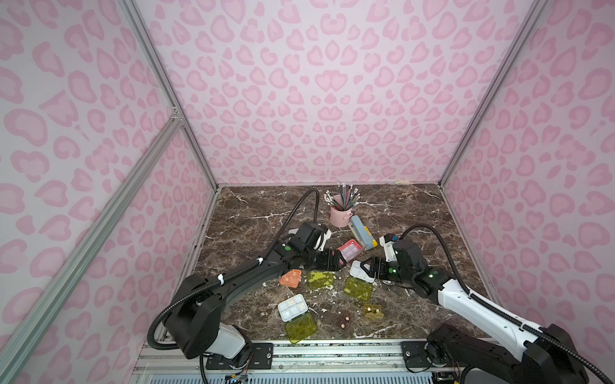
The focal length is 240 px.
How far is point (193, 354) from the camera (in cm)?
43.5
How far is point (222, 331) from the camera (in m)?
0.53
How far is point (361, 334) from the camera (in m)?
0.80
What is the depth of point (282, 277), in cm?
90.3
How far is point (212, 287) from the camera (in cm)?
45.6
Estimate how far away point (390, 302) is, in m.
0.86
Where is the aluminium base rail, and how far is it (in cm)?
(373, 356), 76.4 cm
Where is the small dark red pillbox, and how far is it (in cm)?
(345, 319), 81.7 cm
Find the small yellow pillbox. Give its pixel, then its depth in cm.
(373, 311), 82.4 cm
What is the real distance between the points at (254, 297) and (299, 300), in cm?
16.8
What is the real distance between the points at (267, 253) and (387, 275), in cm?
38.2
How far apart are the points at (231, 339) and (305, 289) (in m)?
0.35
